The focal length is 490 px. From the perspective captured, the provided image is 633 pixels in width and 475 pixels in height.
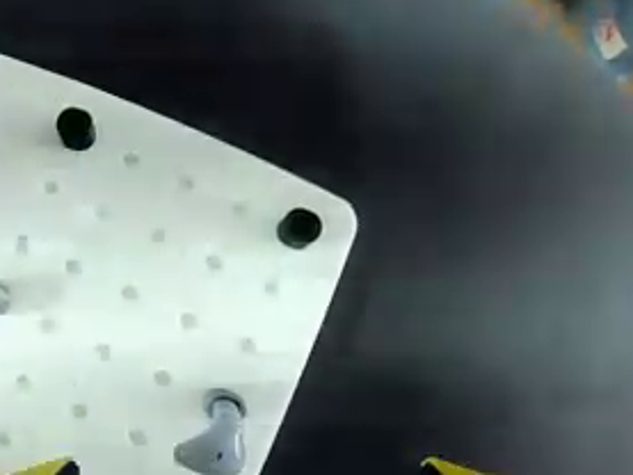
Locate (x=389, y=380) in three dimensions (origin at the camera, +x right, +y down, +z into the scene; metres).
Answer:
(0.027, 0.050, 0.167)

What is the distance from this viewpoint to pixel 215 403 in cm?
12.9

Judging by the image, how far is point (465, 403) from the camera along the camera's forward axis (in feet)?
0.57

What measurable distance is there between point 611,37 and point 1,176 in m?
1.85

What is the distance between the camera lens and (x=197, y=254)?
15.0 centimetres

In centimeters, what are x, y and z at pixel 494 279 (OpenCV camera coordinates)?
(7.5, 1.6, 19.3)

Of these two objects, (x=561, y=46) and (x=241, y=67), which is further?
(x=561, y=46)

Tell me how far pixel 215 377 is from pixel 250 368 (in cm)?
1.1

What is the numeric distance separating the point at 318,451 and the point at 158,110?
0.13 meters

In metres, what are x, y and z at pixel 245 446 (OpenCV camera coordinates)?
(-0.021, 0.065, 0.140)

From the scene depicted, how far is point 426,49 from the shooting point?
0.21 m

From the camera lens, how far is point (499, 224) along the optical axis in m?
0.20

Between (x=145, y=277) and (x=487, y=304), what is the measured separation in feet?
0.43

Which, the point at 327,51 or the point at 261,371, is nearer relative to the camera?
the point at 261,371

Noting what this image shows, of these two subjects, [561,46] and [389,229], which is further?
[561,46]

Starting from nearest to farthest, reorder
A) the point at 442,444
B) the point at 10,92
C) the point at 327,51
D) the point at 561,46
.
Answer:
the point at 10,92, the point at 442,444, the point at 327,51, the point at 561,46

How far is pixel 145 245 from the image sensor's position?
145 mm

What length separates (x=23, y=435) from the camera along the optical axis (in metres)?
0.12

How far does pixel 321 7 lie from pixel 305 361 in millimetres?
151

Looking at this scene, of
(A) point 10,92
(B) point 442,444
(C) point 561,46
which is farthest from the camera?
(C) point 561,46

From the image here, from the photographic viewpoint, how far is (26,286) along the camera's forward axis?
5.13 inches

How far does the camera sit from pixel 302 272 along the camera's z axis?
15.9 centimetres

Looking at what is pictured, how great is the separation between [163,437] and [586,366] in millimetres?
190
